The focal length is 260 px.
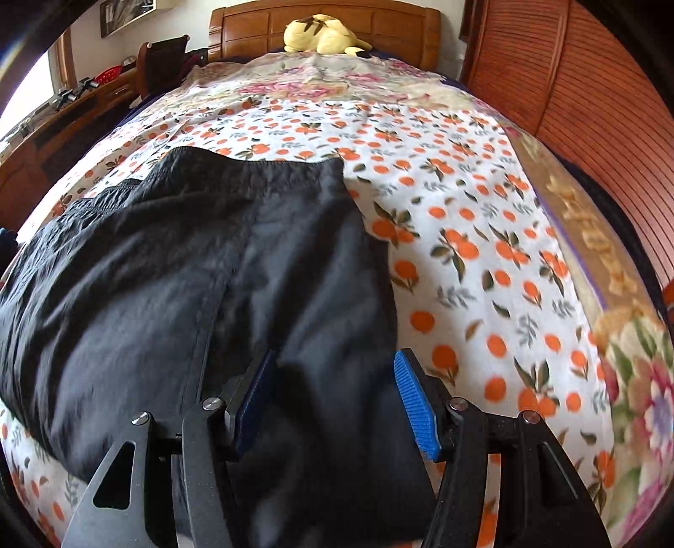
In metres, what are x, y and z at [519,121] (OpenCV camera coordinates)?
(0.682, -0.615, 0.623)

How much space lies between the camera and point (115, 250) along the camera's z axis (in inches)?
5.59

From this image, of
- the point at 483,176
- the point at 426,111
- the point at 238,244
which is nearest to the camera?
the point at 238,244

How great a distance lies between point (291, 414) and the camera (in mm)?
115

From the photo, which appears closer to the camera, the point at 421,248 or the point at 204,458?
the point at 204,458

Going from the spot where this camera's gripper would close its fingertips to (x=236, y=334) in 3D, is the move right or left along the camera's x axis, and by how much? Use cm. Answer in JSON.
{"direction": "left", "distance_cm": 5.8}

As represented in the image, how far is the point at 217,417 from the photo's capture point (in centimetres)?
6.8

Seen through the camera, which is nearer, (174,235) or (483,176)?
(174,235)

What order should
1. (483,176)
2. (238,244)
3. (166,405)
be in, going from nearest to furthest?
1. (166,405)
2. (238,244)
3. (483,176)

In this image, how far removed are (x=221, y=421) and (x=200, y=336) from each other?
0.077 m

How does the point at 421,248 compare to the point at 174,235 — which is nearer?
the point at 174,235

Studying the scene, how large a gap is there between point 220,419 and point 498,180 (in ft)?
1.421

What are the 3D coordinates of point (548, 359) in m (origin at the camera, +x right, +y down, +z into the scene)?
(0.189, 0.063, 0.165)

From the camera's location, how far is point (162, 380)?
0.111 meters

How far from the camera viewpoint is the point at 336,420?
0.114m

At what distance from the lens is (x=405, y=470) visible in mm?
101

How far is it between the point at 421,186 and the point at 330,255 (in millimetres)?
192

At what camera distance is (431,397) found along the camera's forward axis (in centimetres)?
8.1

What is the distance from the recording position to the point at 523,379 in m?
0.158

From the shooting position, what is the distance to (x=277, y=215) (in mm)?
205

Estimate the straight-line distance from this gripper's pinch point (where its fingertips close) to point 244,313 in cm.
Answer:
6.2

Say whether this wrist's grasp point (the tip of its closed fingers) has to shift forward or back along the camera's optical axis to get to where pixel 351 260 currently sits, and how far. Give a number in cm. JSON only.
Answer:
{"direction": "forward", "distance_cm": 4.2}

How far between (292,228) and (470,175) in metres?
0.290

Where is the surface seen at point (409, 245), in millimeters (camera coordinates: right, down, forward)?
(70, -40, 235)

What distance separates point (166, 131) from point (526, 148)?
2.517 ft

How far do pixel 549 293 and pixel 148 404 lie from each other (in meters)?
0.348

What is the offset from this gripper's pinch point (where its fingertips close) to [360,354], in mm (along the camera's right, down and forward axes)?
(12, -1, 4)
